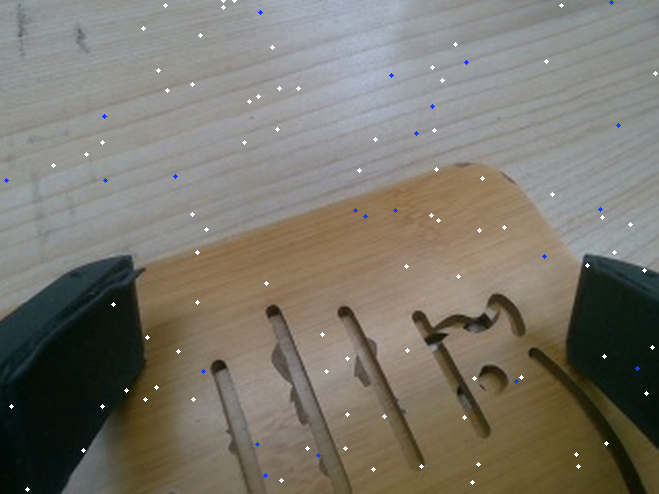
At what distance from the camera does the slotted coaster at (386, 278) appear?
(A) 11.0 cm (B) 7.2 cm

A

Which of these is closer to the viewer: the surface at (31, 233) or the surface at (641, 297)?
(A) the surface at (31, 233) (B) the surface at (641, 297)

B

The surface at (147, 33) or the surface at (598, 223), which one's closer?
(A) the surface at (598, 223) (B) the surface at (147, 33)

A

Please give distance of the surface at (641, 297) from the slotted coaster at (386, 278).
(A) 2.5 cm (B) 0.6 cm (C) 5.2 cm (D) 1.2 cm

C

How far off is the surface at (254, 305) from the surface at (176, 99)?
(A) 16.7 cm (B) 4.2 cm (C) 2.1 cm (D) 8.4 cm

D

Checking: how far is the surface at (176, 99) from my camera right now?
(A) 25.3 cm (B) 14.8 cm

B

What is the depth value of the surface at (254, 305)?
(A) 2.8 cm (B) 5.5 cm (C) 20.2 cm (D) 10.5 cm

D

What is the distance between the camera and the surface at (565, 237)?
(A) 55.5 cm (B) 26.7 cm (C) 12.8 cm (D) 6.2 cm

C

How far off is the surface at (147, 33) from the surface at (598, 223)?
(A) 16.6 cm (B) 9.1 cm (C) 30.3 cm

A

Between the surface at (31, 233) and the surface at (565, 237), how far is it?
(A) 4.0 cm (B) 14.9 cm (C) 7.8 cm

B

